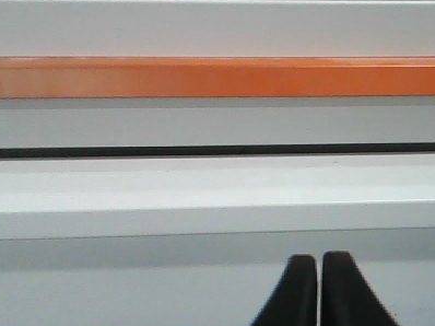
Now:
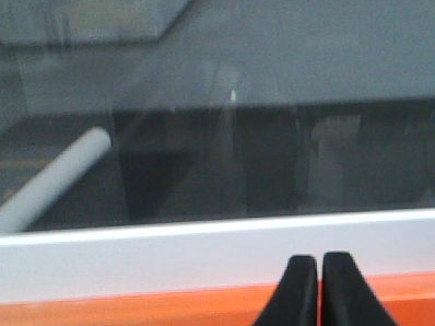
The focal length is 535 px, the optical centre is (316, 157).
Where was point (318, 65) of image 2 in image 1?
out of view
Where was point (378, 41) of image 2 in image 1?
out of view
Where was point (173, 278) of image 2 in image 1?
[195, 44]
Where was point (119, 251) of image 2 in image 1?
[152, 14]
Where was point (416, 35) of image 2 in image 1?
out of view
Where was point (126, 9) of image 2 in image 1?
out of view
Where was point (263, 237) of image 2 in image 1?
[272, 11]
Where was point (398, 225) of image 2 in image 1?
[384, 8]
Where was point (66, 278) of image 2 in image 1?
[107, 37]
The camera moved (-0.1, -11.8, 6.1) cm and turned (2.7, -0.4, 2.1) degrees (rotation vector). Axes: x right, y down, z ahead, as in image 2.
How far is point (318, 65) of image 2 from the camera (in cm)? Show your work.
In image 1: out of view, so can't triangulate
Depth ≈ 97.2 cm
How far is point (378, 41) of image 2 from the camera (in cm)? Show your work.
In image 1: out of view, so can't triangulate
Depth ≈ 96.5 cm
